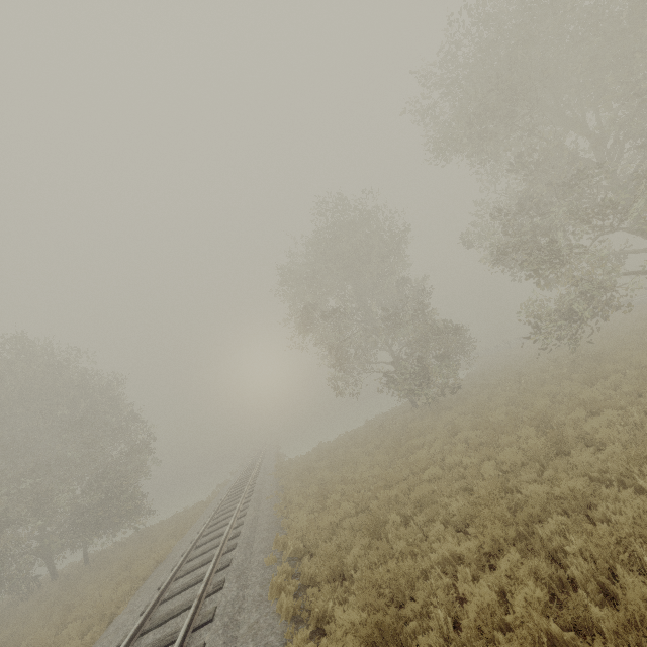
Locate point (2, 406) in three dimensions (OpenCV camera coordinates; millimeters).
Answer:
(-19487, 5064, 19641)

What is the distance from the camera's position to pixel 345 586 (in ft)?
21.8

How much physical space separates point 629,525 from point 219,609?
801 centimetres

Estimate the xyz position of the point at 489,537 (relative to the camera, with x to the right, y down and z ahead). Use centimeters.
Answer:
(286, 368, 557)

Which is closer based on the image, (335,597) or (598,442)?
(335,597)

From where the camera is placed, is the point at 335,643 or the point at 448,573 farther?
the point at 448,573

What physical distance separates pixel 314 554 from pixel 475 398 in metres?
13.5

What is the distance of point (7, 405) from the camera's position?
21.0 meters

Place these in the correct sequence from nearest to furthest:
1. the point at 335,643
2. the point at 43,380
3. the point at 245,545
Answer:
the point at 335,643
the point at 245,545
the point at 43,380

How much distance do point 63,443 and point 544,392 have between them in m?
28.1

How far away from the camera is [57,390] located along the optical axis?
21.2 meters

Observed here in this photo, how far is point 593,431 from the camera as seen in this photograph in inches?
315

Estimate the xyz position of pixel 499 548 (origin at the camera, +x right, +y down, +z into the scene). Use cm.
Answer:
(334, 425, 612)

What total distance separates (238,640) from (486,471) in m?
6.68

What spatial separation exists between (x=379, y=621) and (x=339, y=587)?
1983 mm

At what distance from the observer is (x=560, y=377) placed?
14297 mm

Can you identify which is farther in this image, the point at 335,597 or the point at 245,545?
the point at 245,545

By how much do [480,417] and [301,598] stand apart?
9.65m

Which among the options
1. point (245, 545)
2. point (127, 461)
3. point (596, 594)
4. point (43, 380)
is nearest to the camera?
point (596, 594)

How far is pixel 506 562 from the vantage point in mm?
5016

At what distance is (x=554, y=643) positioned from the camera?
3877mm
